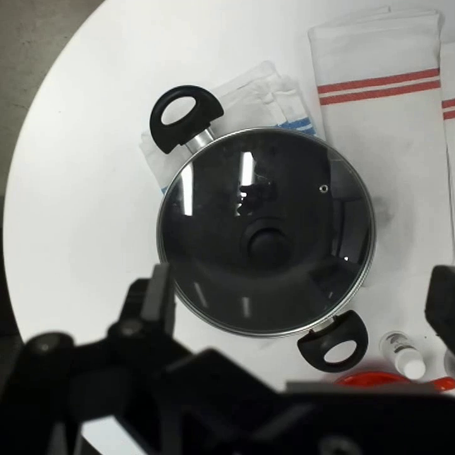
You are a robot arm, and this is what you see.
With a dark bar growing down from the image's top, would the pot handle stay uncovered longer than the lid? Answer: No.
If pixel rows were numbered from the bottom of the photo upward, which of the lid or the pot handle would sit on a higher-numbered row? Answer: The pot handle.
